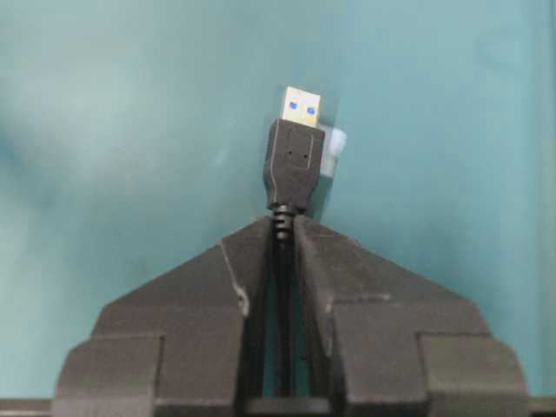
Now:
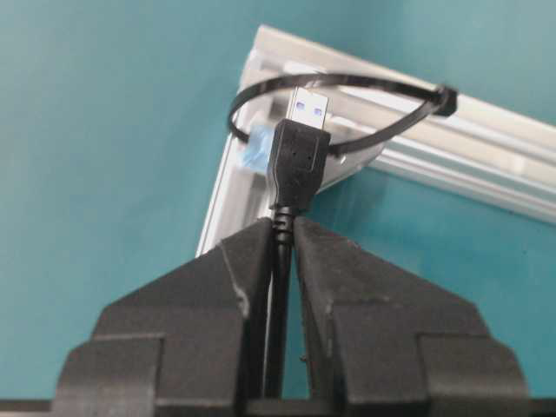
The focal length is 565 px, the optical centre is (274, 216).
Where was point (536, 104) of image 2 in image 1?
out of view
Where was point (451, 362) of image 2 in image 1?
on the gripper
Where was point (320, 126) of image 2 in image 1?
moved
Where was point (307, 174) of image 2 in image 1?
moved
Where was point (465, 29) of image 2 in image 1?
out of view
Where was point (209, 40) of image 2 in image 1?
out of view
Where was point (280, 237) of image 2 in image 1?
moved
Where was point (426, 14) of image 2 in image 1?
out of view
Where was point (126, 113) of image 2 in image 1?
out of view
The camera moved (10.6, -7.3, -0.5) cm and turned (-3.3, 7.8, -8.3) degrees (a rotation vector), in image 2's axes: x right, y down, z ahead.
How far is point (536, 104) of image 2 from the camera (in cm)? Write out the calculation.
Same point in image 1: out of view, so can't triangulate
Depth by eye ≈ 27.3 cm
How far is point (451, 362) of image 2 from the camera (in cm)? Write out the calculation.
Same point in image 1: it moves with the camera, so can't triangulate
Depth by eye ≈ 7.0 cm
